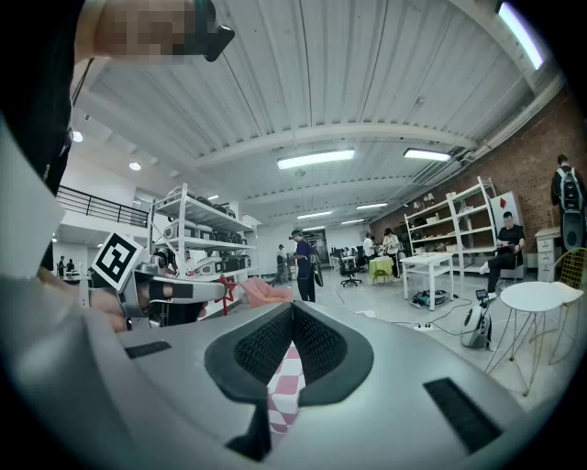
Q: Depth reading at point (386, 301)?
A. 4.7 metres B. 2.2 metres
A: B.
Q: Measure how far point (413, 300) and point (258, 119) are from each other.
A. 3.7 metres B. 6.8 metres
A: A.
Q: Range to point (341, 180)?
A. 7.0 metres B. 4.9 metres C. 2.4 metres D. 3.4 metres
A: D.
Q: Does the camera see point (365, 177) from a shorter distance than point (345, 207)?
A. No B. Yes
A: B.
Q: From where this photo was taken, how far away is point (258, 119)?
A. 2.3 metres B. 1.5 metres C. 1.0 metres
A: B.
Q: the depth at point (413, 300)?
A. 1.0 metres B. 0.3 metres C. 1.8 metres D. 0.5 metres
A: C.
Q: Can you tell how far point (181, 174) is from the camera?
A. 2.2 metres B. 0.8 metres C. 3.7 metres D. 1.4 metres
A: A.
